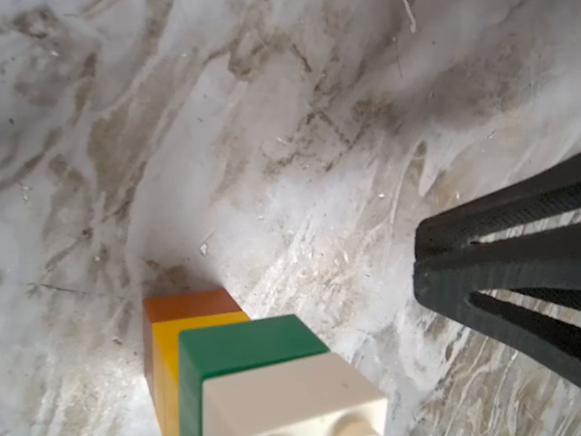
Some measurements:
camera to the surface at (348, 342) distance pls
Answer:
21.1 centimetres
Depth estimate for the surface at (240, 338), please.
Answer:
11.0 centimetres
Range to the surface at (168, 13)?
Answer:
15.0 centimetres
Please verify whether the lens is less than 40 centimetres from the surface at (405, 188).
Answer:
yes
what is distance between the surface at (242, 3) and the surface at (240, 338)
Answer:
10.3 centimetres
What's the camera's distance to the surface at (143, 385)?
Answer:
17.4 centimetres
